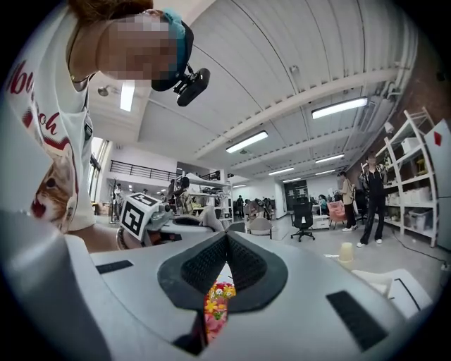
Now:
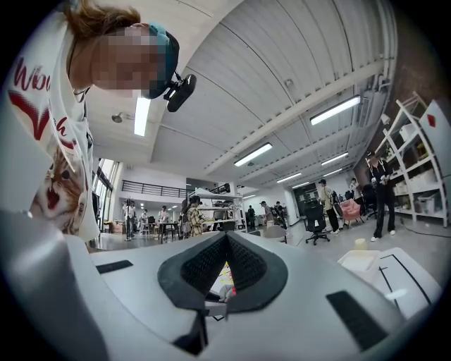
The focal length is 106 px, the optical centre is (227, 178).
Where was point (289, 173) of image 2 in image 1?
[282, 166]
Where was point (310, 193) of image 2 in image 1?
[300, 189]
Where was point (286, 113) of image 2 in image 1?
[287, 102]
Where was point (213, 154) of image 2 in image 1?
[205, 137]
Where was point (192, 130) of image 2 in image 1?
[184, 108]
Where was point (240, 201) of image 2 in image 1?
[229, 189]
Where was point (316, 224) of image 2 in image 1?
[303, 221]
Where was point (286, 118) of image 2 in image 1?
[286, 107]
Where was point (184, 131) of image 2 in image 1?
[174, 109]
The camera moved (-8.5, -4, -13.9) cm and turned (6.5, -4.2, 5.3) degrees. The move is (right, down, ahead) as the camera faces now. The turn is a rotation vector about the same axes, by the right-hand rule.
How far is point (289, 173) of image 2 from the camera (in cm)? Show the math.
Same point in image 1: (282, 166)
Lens distortion: too large to triangulate
Depth ≈ 511.1 cm
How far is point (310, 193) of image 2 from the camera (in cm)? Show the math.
Same point in image 1: (300, 189)
Lens distortion: too large to triangulate
Depth ≈ 465.9 cm
